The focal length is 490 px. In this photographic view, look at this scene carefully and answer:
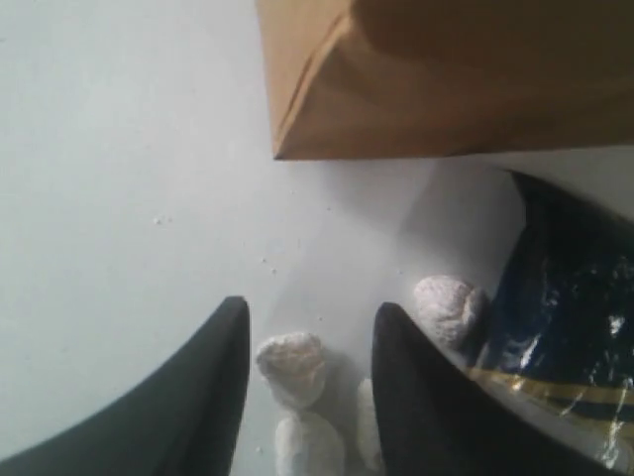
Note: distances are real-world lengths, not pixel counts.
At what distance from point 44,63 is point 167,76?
1.37 inches

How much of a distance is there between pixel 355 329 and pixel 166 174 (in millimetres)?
69

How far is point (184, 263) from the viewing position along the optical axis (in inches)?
5.40

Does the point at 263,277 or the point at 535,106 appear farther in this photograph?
the point at 263,277

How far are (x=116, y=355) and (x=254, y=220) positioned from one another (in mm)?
52

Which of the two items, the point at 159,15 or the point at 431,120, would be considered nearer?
the point at 431,120

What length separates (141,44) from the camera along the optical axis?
14.2cm

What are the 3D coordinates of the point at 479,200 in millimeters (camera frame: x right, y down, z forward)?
(48, -5, 143)

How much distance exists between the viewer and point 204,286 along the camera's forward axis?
137 mm

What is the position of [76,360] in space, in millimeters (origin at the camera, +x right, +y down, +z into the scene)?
(-65, 39, 133)

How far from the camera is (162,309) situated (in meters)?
0.136

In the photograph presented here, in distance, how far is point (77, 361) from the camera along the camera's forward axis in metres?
0.133

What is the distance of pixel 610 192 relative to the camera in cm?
14.5

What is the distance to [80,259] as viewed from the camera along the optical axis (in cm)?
13.6

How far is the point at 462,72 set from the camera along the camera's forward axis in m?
0.081

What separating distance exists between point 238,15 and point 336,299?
0.289ft

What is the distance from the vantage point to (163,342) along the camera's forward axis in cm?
13.5

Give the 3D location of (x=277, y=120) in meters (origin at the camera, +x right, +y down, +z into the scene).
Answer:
(-0.009, -0.024, 0.120)

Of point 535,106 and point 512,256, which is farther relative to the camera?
point 512,256

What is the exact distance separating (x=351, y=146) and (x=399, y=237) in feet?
0.108
